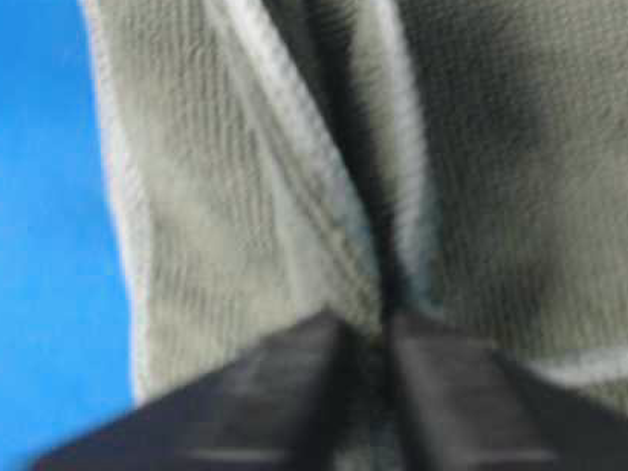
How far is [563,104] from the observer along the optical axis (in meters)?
0.185

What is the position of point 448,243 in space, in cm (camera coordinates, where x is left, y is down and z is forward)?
(-2.5, 0.2, 18.2)

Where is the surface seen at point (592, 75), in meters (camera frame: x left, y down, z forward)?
(-0.052, -0.030, 0.185)

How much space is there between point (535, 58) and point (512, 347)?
0.177ft

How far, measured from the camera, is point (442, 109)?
18.5cm

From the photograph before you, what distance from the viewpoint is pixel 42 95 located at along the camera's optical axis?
218mm

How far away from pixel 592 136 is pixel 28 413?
135mm

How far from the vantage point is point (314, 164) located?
6.22 inches

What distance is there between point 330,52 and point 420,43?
20 millimetres

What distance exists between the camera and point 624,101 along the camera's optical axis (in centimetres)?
18.4

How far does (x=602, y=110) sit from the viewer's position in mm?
184

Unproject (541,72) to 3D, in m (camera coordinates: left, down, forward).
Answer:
(-0.042, -0.030, 0.185)

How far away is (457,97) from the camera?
0.186 meters

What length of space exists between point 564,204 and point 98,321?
0.103m

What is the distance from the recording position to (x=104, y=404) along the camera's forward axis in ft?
0.722

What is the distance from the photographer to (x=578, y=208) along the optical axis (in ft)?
0.600

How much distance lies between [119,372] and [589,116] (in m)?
0.113

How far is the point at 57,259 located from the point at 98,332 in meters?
0.018
